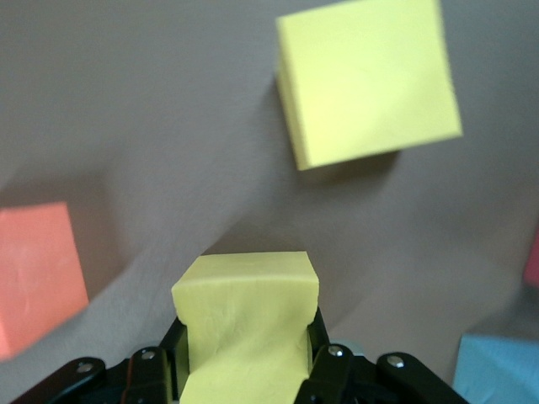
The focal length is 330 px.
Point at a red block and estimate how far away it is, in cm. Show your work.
Position in the image: (42, 281)
Opposite edges: (44, 204), (44, 335)
Apparent size = 335 − 204 = 131 px
Actual size ≈ 6.6 cm
Depth = focal length × actual size / apparent size = 330 × 6.6 / 131 = 16.6 cm
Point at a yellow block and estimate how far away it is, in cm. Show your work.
Position in the image: (246, 306)
Opposite edges: (187, 327), (306, 327)
Apparent size = 306 − 187 = 119 px
Actual size ≈ 4.8 cm
Depth = focal length × actual size / apparent size = 330 × 4.8 / 119 = 13.3 cm
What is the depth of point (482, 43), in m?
0.184
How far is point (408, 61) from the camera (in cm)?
12.8
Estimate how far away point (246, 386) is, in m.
0.133
